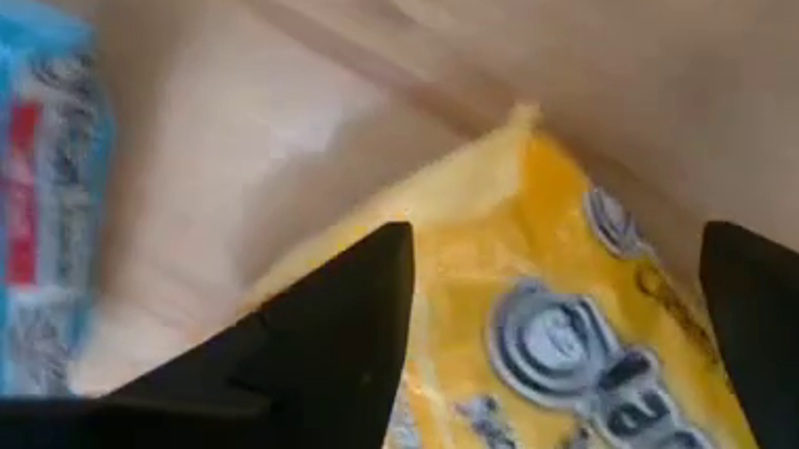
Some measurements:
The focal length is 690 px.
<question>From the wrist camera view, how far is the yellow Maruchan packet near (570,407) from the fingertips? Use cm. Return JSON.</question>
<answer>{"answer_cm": 3.4}</answer>
